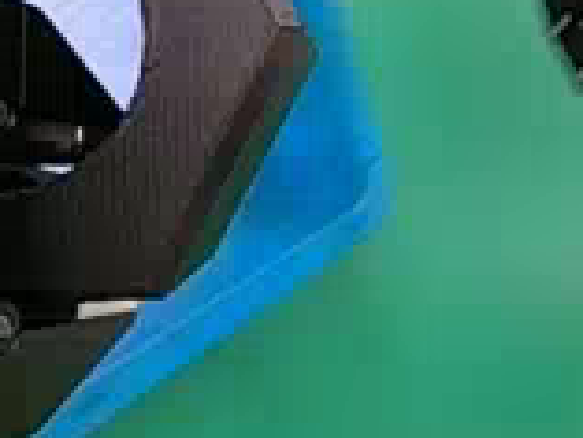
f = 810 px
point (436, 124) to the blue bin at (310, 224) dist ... 25.7 centimetres
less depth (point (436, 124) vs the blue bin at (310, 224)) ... The blue bin at (310, 224)
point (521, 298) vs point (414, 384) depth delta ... 11.9 centimetres
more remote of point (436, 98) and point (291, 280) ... Point (436, 98)
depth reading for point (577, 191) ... 84.9 centimetres
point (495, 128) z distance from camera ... 74.0 centimetres
